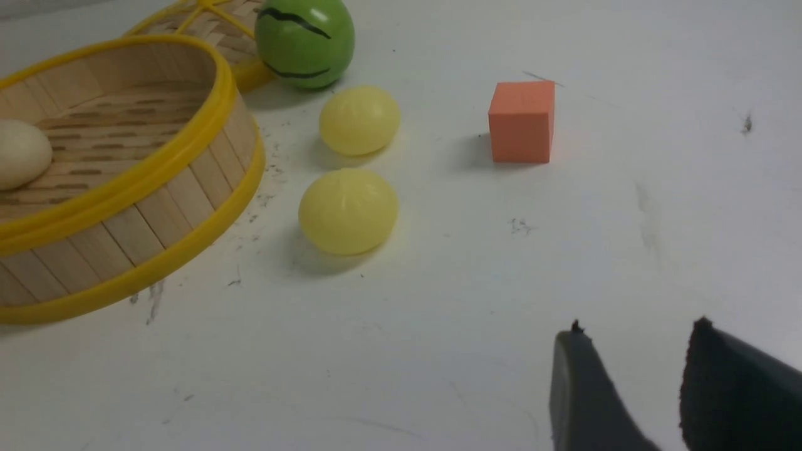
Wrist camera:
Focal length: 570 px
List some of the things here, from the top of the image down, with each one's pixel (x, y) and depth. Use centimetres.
- round bamboo basket: [227, 25], 51.0 cm
- red block: [521, 114], 32.0 cm
- round bamboo basket: [218, 118], 33.6 cm
- yellow plastic lemon: [363, 119], 35.8 cm
- white egg: [26, 151], 36.8 cm
- yellow plastic lemon: [344, 212], 29.3 cm

